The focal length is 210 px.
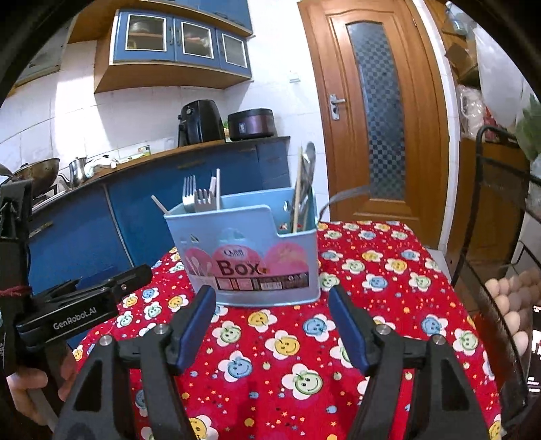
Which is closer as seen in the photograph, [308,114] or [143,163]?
[143,163]

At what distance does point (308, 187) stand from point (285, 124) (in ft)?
4.464

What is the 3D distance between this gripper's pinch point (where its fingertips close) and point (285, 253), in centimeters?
11.0

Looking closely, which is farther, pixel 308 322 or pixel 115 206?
pixel 115 206

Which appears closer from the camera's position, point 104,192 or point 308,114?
point 104,192

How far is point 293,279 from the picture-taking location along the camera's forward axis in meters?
0.254

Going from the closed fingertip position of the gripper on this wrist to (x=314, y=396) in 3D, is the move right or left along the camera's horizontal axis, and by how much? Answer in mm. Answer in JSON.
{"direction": "right", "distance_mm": 39}

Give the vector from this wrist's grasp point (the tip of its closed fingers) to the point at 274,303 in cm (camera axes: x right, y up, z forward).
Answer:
(0.3, -5.6, 14.4)

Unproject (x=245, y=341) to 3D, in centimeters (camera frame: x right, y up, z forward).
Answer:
(-3.0, -12.5, 22.2)

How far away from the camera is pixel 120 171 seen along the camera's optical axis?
49.0cm

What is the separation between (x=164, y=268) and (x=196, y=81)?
4.502 feet

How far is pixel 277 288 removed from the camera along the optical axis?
0.858 ft

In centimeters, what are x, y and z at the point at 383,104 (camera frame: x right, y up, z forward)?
(70.8, 82.1, 97.4)

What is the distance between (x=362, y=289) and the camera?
0.269 m

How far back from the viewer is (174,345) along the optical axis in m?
0.067

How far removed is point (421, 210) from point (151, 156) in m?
1.527

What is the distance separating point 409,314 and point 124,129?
139.8cm

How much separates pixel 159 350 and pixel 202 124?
115.6 cm

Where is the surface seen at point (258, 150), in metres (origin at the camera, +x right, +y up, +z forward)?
(-0.073, 0.502, 1.158)

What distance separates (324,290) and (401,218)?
4.178 ft

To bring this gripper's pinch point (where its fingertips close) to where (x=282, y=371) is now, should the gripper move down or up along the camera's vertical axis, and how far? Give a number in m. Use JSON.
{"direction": "down", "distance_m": 0.103}

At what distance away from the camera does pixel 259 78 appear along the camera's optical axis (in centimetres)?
127.6

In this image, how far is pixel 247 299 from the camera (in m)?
0.276

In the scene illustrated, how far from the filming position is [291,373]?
17.6 centimetres

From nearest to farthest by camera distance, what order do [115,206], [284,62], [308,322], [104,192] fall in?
[308,322]
[104,192]
[115,206]
[284,62]

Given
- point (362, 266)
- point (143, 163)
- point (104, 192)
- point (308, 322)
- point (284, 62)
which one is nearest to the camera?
point (308, 322)

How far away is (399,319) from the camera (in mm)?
203
